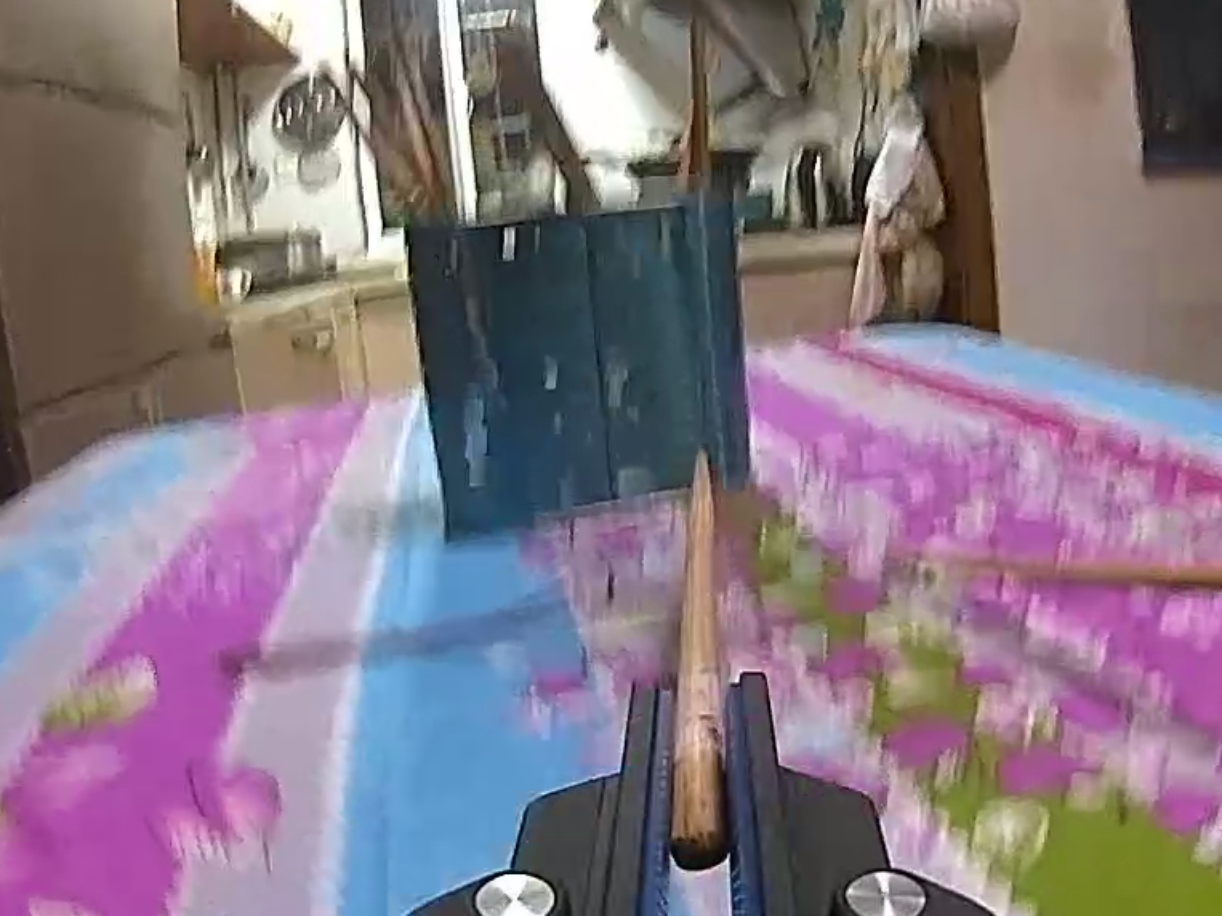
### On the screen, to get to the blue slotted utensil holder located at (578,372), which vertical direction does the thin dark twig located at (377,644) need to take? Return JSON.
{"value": "up"}

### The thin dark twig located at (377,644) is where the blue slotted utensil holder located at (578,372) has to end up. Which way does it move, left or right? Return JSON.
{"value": "left"}

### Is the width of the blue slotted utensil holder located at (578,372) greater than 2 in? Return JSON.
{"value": true}

